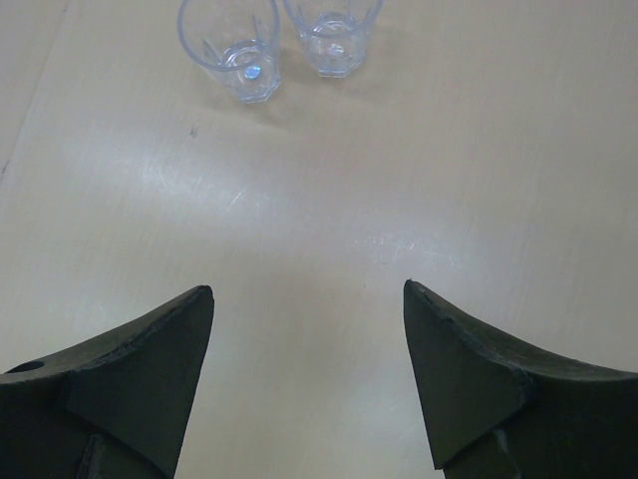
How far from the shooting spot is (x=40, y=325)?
0.306m

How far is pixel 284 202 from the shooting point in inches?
11.96

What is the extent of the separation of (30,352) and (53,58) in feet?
0.778

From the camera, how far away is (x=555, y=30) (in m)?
0.303

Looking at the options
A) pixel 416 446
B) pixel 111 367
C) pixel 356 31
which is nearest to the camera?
pixel 111 367

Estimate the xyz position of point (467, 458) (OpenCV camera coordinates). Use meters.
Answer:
(0.032, 0.048, 0.087)

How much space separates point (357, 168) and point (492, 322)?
154 mm

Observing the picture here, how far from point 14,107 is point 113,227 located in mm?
131

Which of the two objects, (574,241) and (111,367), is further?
(574,241)

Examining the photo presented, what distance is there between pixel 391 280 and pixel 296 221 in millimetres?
85

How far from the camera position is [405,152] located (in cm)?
30.2

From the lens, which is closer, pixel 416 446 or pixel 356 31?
pixel 416 446

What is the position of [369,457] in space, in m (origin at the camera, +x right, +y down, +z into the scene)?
(0.036, 0.159, 0.289)

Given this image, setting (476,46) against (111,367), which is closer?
(111,367)

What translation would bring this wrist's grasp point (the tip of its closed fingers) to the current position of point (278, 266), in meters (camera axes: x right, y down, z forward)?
(-0.027, -0.001, 0.152)

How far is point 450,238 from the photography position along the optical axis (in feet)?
0.974

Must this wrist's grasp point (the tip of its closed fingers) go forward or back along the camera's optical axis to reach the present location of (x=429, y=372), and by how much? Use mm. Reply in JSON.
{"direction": "back", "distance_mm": 34}

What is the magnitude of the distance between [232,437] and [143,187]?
0.671ft

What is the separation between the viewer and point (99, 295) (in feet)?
1.001

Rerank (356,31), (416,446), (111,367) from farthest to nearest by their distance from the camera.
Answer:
(356,31), (416,446), (111,367)

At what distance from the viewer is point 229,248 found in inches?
11.94

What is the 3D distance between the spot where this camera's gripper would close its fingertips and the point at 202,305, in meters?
0.038

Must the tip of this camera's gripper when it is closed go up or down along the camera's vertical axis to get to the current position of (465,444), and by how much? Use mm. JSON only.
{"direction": "down", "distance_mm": 26}

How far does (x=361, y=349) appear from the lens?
29.5 cm

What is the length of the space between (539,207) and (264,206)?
8.22 inches

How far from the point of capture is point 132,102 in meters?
0.314

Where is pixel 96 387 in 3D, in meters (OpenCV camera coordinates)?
(-0.042, 0.027, 0.072)
